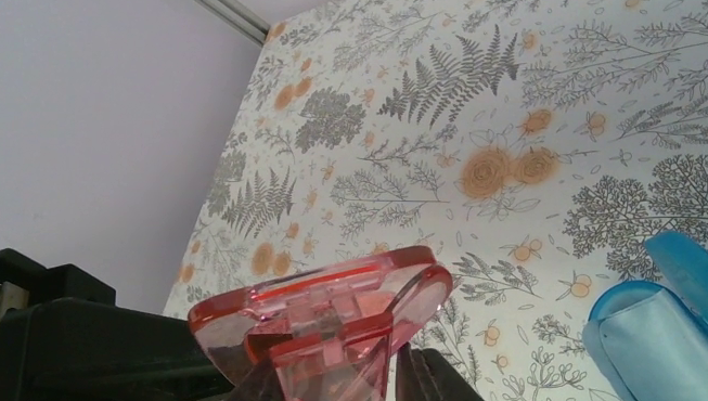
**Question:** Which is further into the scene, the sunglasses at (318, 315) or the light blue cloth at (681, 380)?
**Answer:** light blue cloth

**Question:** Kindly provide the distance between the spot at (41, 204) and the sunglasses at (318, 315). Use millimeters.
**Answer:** 674

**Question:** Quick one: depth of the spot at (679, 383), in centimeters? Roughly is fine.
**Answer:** 24

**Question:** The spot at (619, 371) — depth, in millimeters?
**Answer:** 256

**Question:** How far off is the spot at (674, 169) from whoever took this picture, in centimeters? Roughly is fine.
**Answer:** 29

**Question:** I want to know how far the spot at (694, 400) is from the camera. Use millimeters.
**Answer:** 235

